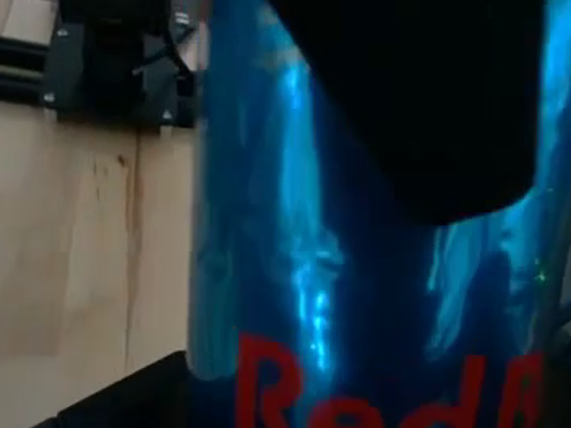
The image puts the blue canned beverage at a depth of 5.7 cm.
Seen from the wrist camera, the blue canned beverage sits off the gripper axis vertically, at 3.3 cm up.
